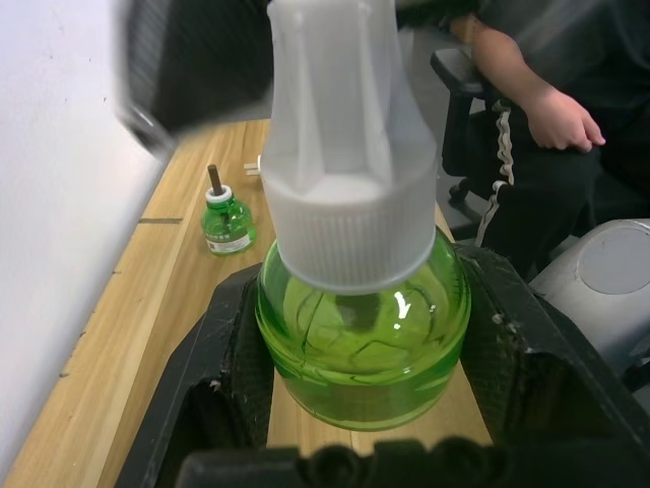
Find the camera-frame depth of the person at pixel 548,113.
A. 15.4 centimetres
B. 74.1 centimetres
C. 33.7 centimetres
B.
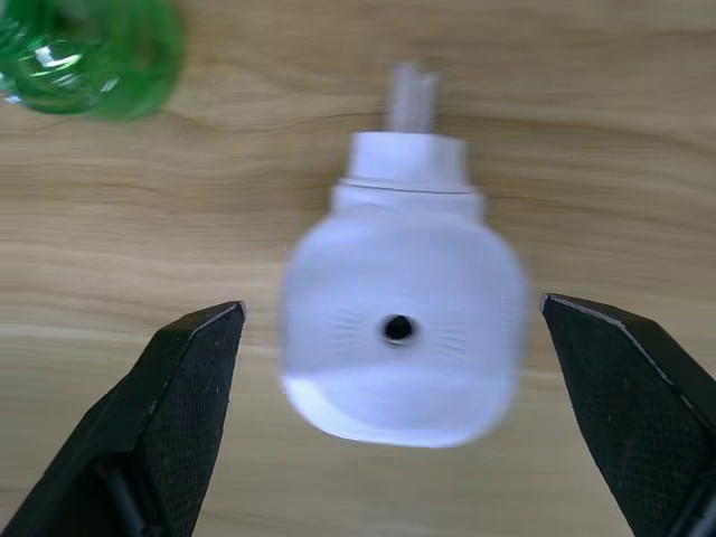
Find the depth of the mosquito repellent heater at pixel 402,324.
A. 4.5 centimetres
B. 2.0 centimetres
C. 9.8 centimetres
C.
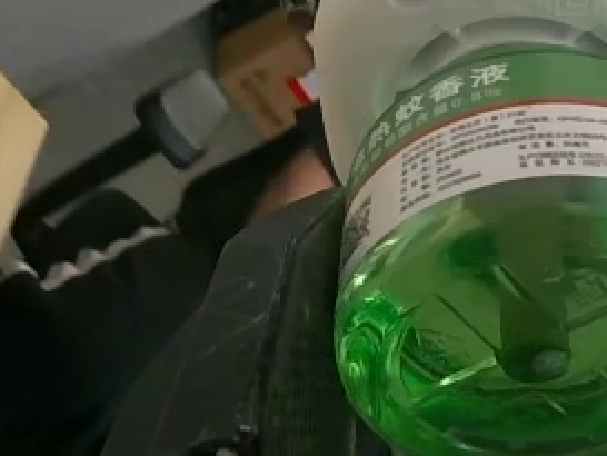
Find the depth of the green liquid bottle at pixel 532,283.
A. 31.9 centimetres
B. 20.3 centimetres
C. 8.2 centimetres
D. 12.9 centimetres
C.
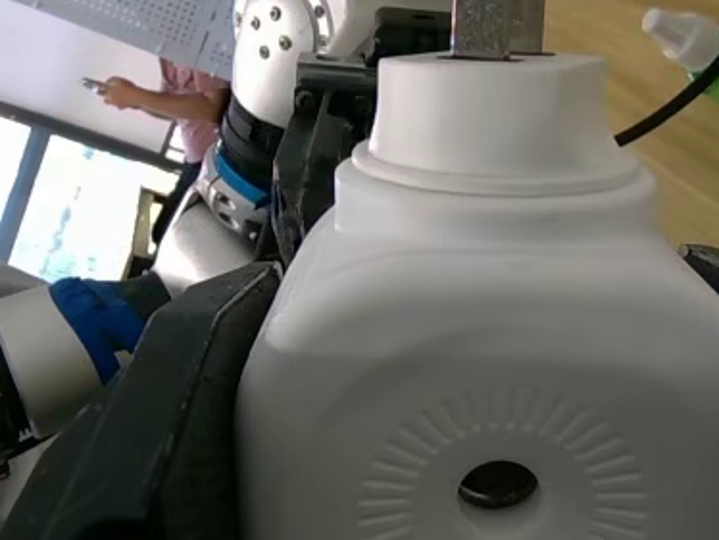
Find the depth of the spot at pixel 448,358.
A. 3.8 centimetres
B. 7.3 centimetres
B.
